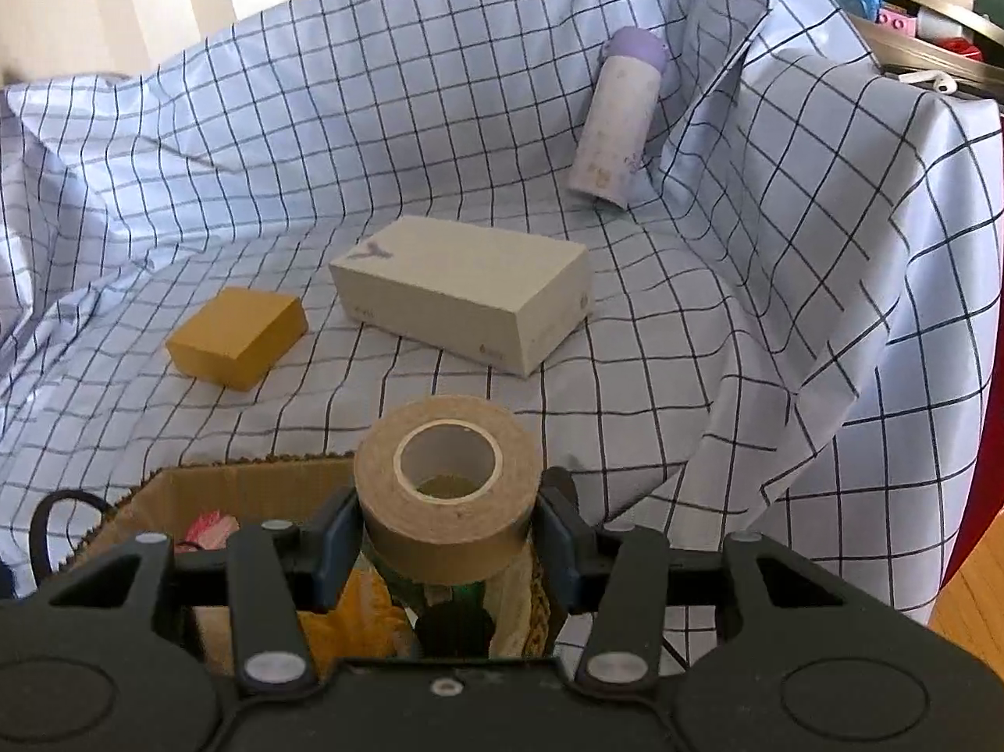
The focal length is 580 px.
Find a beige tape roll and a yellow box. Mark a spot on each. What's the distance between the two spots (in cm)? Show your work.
Beige tape roll: pixel (446, 473), depth ≈ 14.5 cm
Yellow box: pixel (238, 335), depth ≈ 42.4 cm
Difference in the image plane ≈ 16.7 cm
Depth difference = 42.4 - 14.5 = 27.9 cm
Total distance = sqrt(difference in the image plane^2 + depth difference^2) = sqrt(16.7^2 + 27.9^2) = 32.5 cm
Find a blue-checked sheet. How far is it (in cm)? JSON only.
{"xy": [780, 360], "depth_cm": 33.6}
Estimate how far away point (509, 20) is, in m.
0.532
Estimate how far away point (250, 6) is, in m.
0.576
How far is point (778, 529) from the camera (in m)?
0.310
